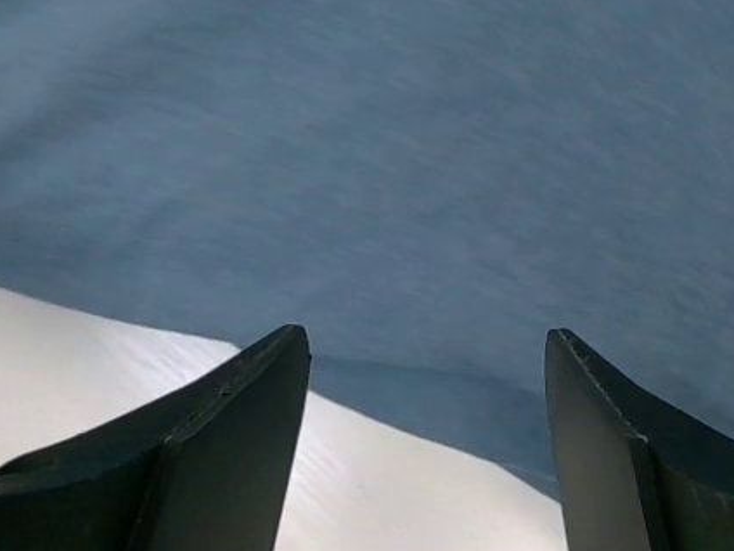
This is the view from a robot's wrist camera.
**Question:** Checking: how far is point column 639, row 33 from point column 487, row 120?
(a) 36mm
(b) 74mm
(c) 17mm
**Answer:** (b)

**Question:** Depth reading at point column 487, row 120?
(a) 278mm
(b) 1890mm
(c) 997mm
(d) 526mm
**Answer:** (a)

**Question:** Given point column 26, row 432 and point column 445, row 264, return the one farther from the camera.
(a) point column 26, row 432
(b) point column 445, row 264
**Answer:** (a)

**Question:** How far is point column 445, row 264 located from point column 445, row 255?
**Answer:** 4mm.

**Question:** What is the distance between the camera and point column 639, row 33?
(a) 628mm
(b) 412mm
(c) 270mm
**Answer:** (c)

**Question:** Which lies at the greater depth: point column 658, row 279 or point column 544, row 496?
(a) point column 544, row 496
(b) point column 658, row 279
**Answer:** (a)

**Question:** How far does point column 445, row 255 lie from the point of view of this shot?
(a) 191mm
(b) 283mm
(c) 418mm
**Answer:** (b)

